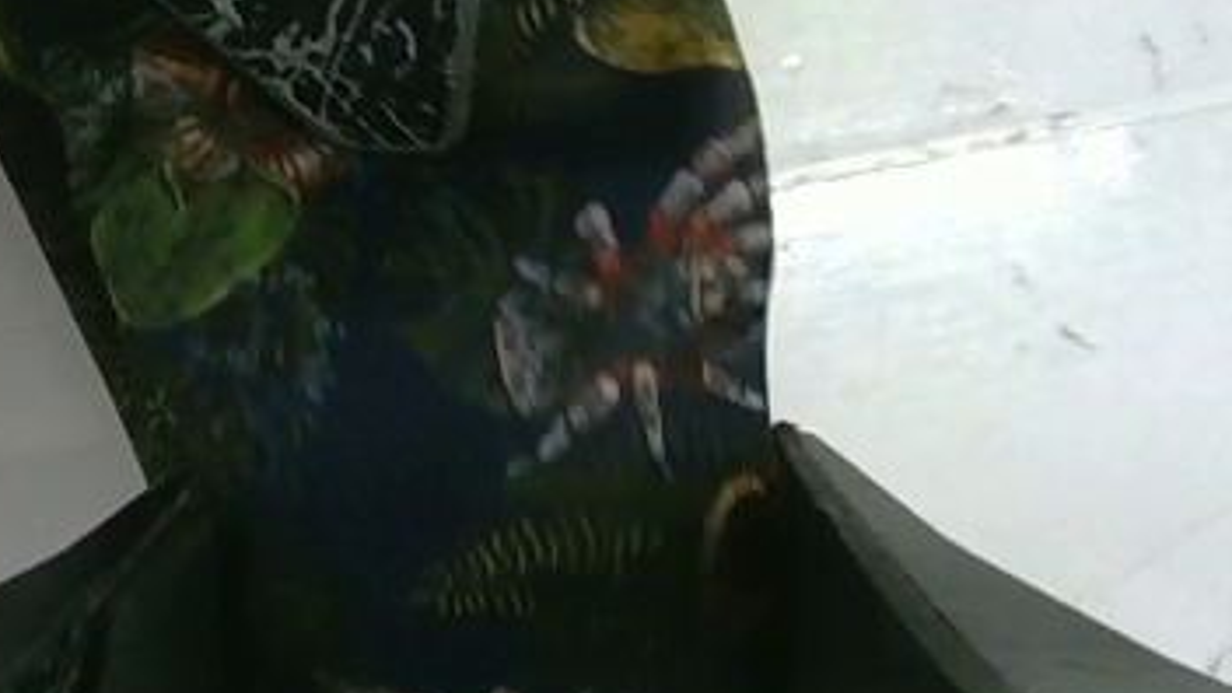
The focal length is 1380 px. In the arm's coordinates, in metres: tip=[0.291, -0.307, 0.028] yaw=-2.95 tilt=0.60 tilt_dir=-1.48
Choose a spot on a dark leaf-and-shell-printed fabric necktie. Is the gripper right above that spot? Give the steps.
Dark leaf-and-shell-printed fabric necktie: pixel (456, 383)
Spot straight below the gripper: (513, 472)
Offset right in the picture ≈ -0.006 m
Offset up in the picture ≈ 0.018 m
Picture right, in the arm's axes = (cos(yaw), sin(yaw)) = (cos(-2.95), sin(-2.95)) = (-0.982, -0.190)
Picture up, in the arm's axes = (-sin(yaw), cos(yaw)) = (0.190, -0.982)
Move = offset right × picture right + offset up × picture up = -0.006 × (-0.982, -0.190) + 0.018 × (0.190, -0.982) = (0.009, -0.017) m
New position = tip + move = (0.291, -0.307) + (0.009, -0.017) = (0.300, -0.324) m
Distance to move = √(0.009² + (-0.017)²) = 0.019 m
Lined up (within 0.02 m)? 0.019 < 0.02, so yes
